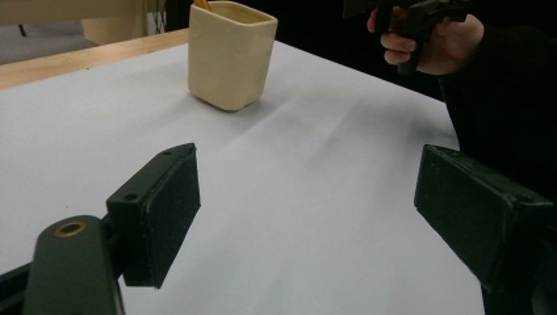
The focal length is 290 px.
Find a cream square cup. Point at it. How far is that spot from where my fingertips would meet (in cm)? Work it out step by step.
Where the fingertips would meet: at (304, 173), depth ~ 11.2 cm
Cream square cup: at (233, 30), depth ~ 30.2 cm
Ahead = object depth - fingertip depth = 30.2 - 11.2 = 19.0 cm
Right of the fingertips ~ -5.7 cm
Down from the fingertips ~ -14.1 cm
Distance = sqrt(ahead**2 + right**2 + down**2) = sqrt(19.0**2 + (-5.7)**2 + (-14.1)**2) = 24.3 cm
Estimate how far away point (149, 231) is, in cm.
6.7
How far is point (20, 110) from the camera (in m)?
0.288
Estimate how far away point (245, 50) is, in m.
0.316
